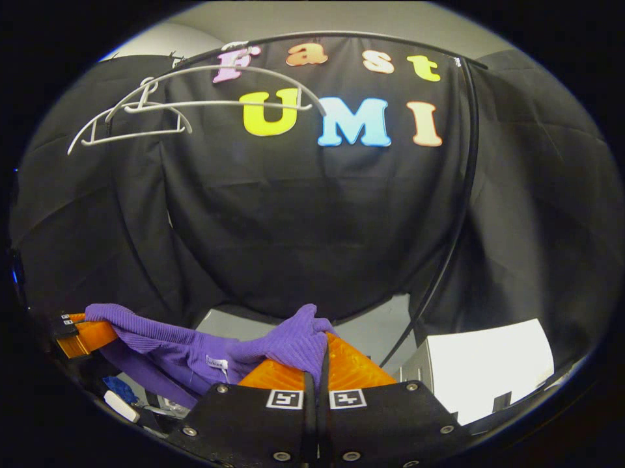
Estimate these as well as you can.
Say the depth of the spot at (397, 322). about 1142 mm
how far between the spot at (192, 242) and the spot at (296, 272) about 661 mm
If I'm looking through this camera, how far away is the spot at (428, 248)? about 1180 mm
The spot at (397, 322) and the spot at (323, 390): distance? about 1323 mm
How far from the camera would you say the spot at (296, 272) is? about 1141 mm
The spot at (323, 390) and the spot at (465, 238): which of them is farther from the lens? the spot at (465, 238)
The spot at (192, 242) is how far from the camera? about 1108 mm
